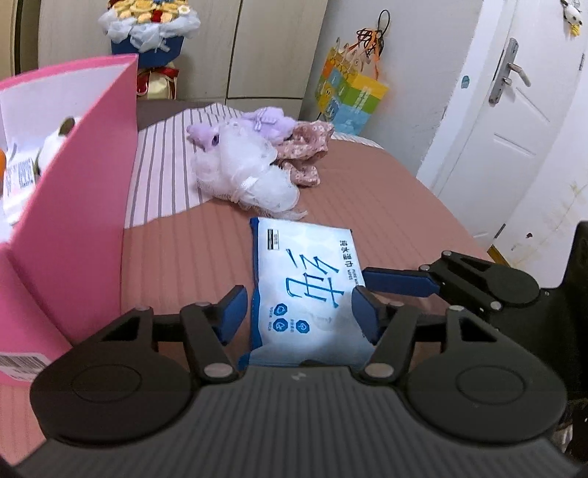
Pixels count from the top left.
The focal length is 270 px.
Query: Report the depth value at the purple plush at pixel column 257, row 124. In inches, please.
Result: Maybe 10.5 in.
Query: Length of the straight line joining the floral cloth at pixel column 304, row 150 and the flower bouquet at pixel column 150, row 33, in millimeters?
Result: 522 mm
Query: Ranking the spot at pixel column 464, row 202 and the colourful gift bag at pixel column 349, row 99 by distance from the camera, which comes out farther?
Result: I think the spot at pixel column 464, row 202.
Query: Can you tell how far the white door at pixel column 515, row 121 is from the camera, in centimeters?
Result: About 66.3 cm.
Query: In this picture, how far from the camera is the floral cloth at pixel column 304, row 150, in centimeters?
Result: Roughly 25.6 cm.
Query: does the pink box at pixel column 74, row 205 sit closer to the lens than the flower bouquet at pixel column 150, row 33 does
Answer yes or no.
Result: Yes.
